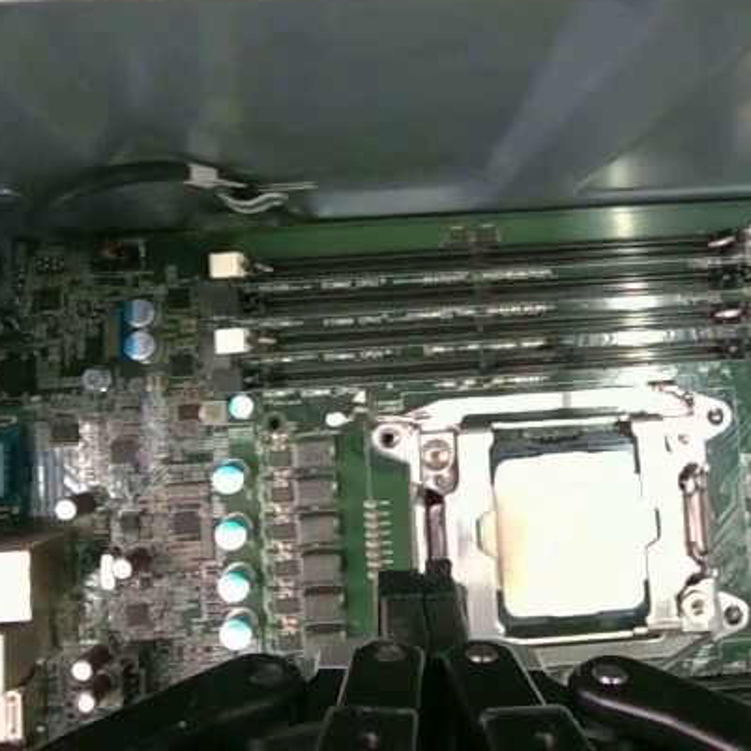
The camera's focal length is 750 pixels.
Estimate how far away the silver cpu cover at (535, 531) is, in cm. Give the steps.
Physical size ≈ 8.1 cm
Edge pixels: (419, 539), (709, 520)
Apparent size = √((709 - 419)² + (539 - 520)²) = 291 px
Depth = focal length × physical size / apparent size = 750 × 8.1 / 291 = 20.9 cm
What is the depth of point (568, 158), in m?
0.173
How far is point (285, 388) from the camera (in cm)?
21.0
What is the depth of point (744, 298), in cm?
20.9
